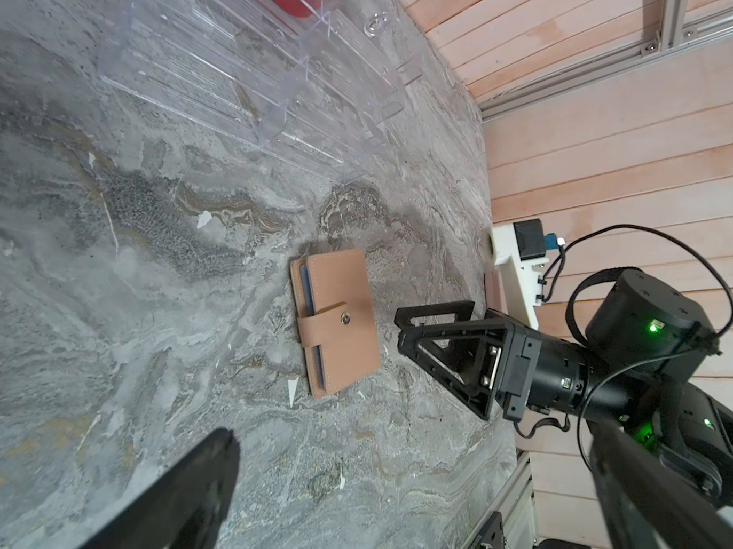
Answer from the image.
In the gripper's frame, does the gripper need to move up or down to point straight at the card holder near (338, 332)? down
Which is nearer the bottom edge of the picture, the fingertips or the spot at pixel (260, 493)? the spot at pixel (260, 493)
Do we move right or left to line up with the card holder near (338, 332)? left
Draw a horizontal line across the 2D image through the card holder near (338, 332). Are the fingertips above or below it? below
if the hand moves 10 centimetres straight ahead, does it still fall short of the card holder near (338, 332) yes
